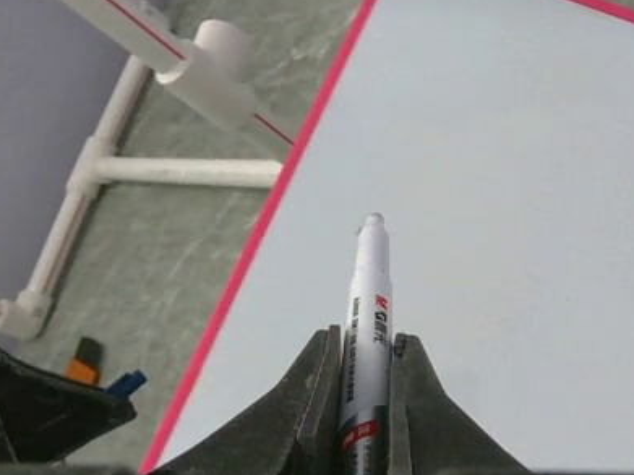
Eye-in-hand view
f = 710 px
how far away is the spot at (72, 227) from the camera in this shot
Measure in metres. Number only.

0.810

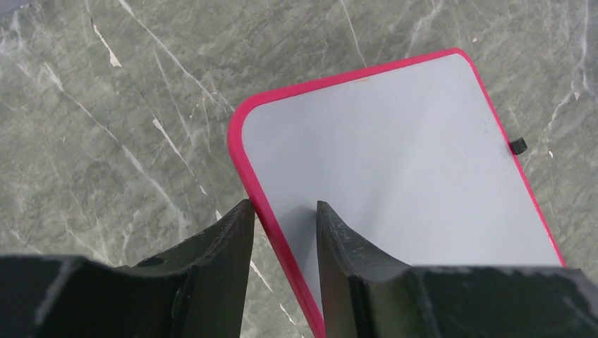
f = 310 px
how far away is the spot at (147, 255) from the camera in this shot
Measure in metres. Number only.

0.301

